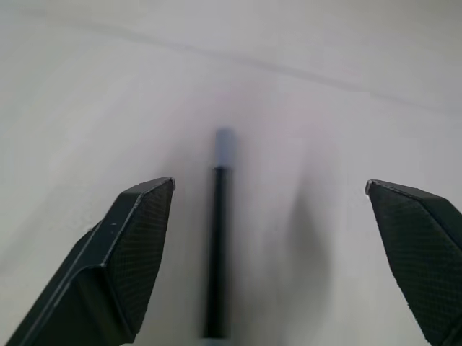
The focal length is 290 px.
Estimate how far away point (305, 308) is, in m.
0.116
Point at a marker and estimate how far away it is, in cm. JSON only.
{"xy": [216, 245], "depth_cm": 12.3}
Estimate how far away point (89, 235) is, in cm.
6.4
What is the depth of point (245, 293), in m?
0.115
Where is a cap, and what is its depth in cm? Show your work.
Position in the image: (224, 146)
Edge pixels: (215, 147), (235, 148)
Size in pixels = sqrt((235 - 215)^2 + (148 - 147)^2) = 20 px
Physical size: about 1.1 cm
Distance = focal length * physical size / size in pixels = 290 * 1.1 / 20 = 15.9 cm
